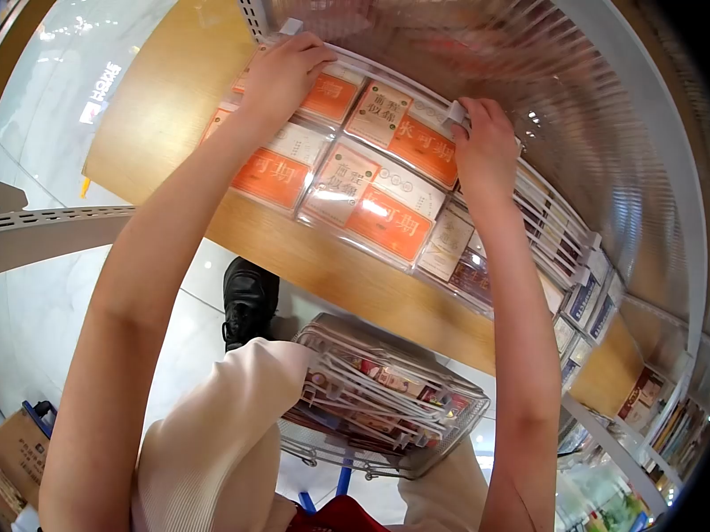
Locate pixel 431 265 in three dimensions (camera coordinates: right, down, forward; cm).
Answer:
(9.5, -0.1, 33.0)

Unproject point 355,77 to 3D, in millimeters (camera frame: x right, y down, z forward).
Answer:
(7, -223, 267)

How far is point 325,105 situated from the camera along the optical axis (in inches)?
10.59

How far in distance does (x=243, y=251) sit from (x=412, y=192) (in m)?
0.253

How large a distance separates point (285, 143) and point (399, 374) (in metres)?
0.383

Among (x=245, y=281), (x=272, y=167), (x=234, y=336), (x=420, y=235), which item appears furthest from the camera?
(x=245, y=281)

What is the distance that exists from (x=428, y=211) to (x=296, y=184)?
0.498ft

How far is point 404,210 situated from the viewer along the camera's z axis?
30.2cm

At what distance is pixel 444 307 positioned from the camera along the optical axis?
42.9 cm

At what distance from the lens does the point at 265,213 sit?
37.2 cm

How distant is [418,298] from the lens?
42.4cm

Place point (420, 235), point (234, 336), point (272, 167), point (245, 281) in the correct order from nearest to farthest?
point (272, 167), point (420, 235), point (234, 336), point (245, 281)

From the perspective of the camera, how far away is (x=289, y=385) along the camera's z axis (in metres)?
0.306

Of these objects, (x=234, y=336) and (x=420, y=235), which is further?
(x=234, y=336)

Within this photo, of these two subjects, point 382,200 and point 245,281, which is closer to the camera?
point 382,200

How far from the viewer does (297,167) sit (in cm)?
28.1

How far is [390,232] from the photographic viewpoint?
30.6cm

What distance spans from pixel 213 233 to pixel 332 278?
19.4cm

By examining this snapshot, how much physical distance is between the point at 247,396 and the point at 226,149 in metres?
0.237

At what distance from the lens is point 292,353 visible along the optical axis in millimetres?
343

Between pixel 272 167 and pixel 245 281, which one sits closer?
pixel 272 167

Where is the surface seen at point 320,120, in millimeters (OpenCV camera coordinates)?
(-36, -163, 273)

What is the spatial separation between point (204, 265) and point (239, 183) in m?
0.288
